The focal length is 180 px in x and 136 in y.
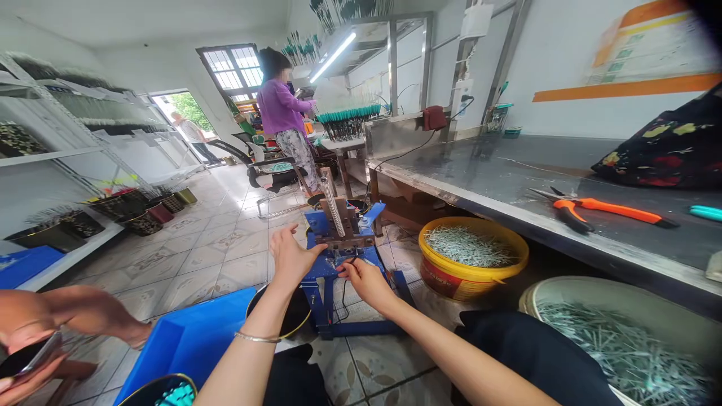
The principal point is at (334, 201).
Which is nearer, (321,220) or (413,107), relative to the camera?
(321,220)

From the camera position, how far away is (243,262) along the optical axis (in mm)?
1240

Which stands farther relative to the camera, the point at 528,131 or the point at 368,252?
the point at 528,131

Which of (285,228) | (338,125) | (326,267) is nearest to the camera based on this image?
(285,228)

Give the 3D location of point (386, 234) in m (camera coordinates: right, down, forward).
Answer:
(0.347, 0.289, 1.202)

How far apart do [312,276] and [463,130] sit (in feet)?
3.52

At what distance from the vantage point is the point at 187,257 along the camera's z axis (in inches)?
57.41

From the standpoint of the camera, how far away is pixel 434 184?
48.9cm

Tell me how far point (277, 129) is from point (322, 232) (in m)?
1.49

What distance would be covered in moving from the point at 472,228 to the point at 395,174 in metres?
0.44

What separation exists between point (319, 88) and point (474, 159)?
109.1cm

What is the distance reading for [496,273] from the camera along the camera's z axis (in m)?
0.55

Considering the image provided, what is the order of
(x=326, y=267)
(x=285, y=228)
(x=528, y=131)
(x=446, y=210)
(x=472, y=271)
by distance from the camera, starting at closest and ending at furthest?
(x=285, y=228)
(x=326, y=267)
(x=472, y=271)
(x=528, y=131)
(x=446, y=210)

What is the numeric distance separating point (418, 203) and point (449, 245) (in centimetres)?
60.7

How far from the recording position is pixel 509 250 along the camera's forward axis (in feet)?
2.13

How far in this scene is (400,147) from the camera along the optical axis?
83.8cm

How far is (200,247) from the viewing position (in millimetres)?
1556

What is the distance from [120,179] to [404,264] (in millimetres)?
3441

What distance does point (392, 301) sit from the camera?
28.3cm

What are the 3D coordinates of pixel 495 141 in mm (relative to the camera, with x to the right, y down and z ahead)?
(795, -397, 889)

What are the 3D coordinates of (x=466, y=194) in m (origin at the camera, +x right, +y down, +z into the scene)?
(0.316, -0.023, 0.431)

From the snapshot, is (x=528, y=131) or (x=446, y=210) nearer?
(x=528, y=131)

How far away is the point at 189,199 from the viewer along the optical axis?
279.9 centimetres
